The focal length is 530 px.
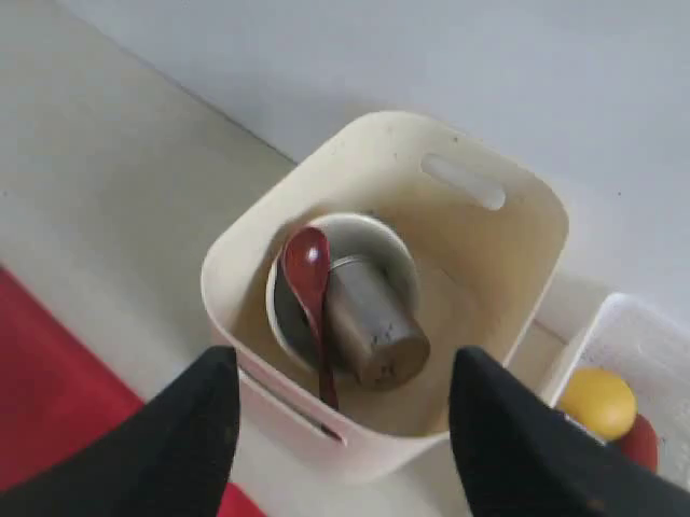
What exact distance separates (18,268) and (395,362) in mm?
319

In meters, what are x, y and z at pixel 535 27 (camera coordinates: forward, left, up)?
(0.333, -0.119, 0.130)

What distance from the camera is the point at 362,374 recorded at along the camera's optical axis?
0.362 m

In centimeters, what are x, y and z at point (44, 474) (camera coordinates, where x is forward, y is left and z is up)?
(7.0, 3.9, -3.1)

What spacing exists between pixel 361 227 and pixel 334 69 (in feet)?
0.482

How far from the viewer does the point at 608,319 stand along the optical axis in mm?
426

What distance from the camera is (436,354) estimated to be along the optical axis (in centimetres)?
44.4

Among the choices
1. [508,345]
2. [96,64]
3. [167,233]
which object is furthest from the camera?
[96,64]

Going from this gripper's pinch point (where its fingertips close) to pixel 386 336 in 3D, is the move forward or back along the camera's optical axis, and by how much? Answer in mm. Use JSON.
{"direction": "forward", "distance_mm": 233}

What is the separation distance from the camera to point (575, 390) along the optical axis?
0.396m

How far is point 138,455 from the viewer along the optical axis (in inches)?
2.93

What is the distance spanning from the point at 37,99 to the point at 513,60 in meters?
0.488

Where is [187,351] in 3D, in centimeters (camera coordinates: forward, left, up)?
(42.2, 12.3, -9.0)

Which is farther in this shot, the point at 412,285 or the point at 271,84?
the point at 271,84

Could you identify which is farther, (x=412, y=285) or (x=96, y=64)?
(x=96, y=64)

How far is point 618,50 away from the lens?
0.311 metres

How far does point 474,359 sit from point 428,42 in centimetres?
32.5

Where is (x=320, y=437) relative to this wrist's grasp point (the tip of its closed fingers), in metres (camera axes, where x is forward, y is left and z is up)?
(0.189, 0.015, -0.083)

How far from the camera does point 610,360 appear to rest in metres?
0.451

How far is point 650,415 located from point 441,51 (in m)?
0.342

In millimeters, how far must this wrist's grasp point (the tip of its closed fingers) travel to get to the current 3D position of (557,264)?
260

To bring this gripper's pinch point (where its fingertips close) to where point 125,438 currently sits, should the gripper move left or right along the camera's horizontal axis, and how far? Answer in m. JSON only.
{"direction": "left", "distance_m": 0.034}

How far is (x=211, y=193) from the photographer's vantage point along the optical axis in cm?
52.8

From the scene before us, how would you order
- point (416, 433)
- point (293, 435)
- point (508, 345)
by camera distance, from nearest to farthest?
point (508, 345), point (293, 435), point (416, 433)

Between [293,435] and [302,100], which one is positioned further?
[302,100]

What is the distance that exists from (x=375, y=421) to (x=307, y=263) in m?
0.132

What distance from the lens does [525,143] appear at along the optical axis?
0.386 metres
